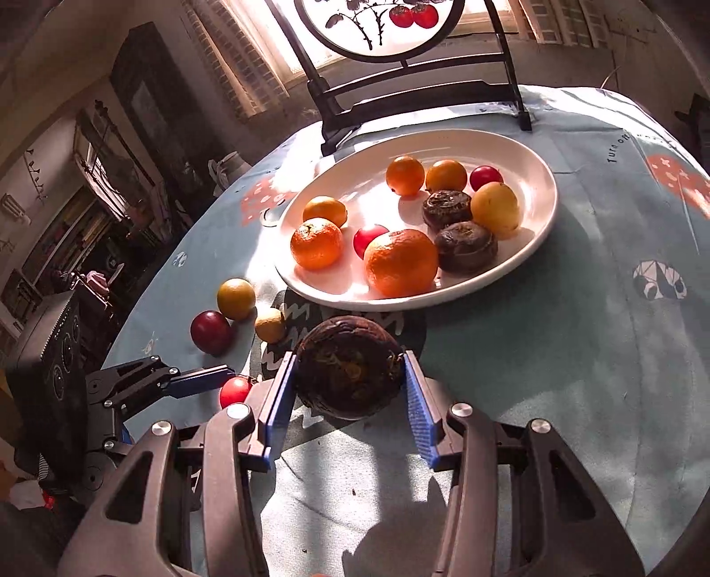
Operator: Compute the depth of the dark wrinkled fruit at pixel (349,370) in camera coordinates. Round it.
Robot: I'd say 10 centimeters.
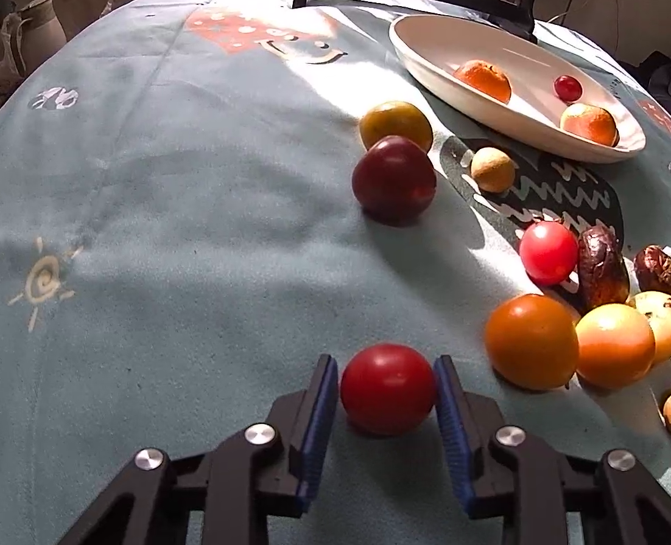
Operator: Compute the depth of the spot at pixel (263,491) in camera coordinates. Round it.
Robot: I'd say 7 centimeters.
